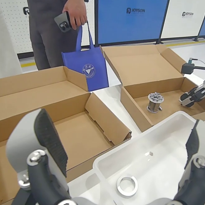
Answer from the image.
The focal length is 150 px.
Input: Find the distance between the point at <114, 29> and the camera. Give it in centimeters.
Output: About 224 centimeters
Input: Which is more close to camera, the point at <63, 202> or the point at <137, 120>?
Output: The point at <63, 202>
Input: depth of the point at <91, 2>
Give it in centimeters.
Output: About 194 centimeters
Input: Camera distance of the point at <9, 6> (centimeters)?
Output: About 172 centimeters
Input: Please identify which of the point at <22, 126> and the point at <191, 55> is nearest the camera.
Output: The point at <22, 126>
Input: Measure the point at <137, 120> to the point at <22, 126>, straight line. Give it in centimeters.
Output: About 42 centimeters
